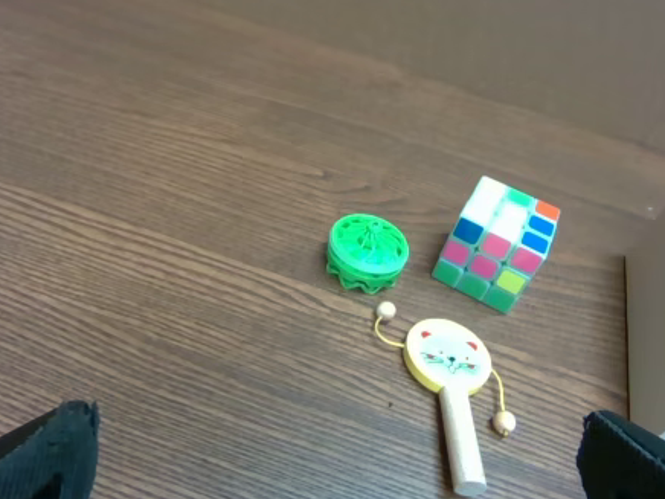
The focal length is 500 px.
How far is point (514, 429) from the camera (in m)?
0.27
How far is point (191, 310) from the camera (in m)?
0.28
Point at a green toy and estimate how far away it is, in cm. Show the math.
Pixel: (368, 243)
Edges: (327, 246), (405, 260)
Size in the image = √((405 - 327)² + (260 - 246)²) = 79 px
True size ≈ 4.9 cm
Distance = focal length × true size / size in the image = 500 × 4.9 / 79 = 31.0 cm
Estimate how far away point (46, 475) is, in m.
0.08
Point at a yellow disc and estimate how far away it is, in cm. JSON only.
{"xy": [447, 354], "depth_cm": 27.9}
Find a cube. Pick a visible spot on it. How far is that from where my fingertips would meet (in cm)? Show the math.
Where the fingertips would meet: at (337, 427), depth ≈ 9.5 cm
Cube: at (494, 255), depth ≈ 30.3 cm
Ahead = object depth - fingertip depth = 30.3 - 9.5 = 20.8 cm
Right of the fingertips ≈ 9.4 cm
Down from the fingertips ≈ -3.1 cm
Distance = √(ahead² + right² + down²) = √(20.8² + 9.4² + (-3.1)²) = 23.0 cm
